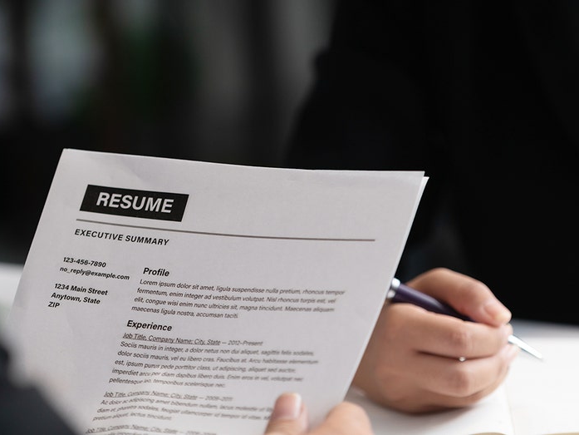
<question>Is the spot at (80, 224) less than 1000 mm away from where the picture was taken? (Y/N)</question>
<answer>Y</answer>
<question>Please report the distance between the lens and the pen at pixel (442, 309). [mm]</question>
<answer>About 818 mm</answer>
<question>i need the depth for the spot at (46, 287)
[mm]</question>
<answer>About 736 mm</answer>
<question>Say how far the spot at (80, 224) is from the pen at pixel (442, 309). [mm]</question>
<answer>About 271 mm</answer>
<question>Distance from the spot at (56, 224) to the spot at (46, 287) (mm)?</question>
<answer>About 45 mm</answer>
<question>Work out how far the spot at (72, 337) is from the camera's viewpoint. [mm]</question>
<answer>About 719 mm</answer>
